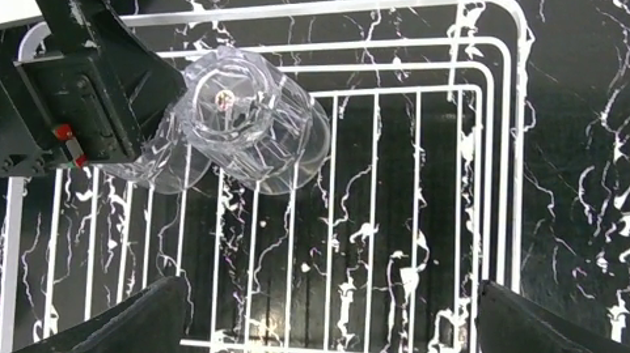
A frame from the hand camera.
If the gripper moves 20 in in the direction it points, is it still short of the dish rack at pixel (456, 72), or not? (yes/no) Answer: no
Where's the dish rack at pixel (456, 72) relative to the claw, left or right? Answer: The answer is right.
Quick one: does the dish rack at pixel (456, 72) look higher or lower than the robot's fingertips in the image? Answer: The dish rack at pixel (456, 72) is higher in the image.
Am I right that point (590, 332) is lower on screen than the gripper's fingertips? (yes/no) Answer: Yes.
